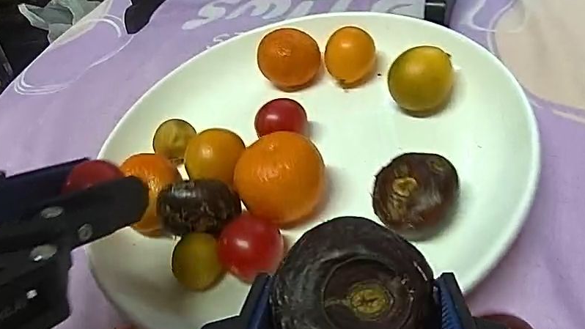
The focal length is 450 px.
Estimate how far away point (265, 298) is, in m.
0.109
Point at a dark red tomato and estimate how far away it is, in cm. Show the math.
Location: (250, 248)
Endpoints: (233, 273), (267, 220)
Apparent span = sqrt((267 - 233)**2 + (273 - 220)**2) = 63 px
Real span ~ 2.9 cm
Depth = focal length * real span / apparent span = 450 * 2.9 / 63 = 20.7 cm
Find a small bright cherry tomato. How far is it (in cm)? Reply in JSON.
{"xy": [91, 171], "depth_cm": 15.3}
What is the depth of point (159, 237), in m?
0.235
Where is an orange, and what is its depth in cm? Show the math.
Location: (282, 168)
Endpoints: (249, 210), (314, 146)
Apparent span = sqrt((314 - 249)**2 + (210 - 146)**2) = 91 px
Real span ~ 4.4 cm
Depth = focal length * real span / apparent span = 450 * 4.4 / 91 = 21.8 cm
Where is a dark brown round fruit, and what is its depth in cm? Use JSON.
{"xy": [355, 311], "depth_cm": 10.4}
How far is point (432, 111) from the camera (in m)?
0.272
